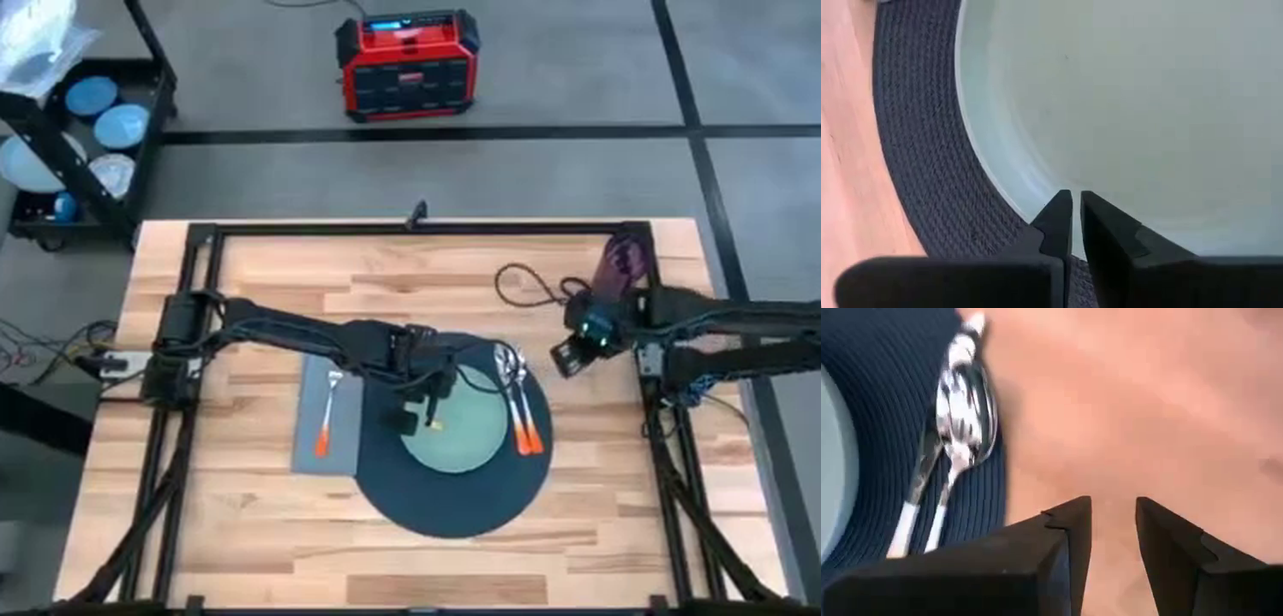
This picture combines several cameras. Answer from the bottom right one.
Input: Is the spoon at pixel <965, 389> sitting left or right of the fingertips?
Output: Left for the spoon at pixel <965, 389>.
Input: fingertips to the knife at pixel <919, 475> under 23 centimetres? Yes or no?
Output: Yes.
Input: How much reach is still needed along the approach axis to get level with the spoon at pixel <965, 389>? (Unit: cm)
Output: The spoon at pixel <965, 389> is 8.4 centimetres ahead.
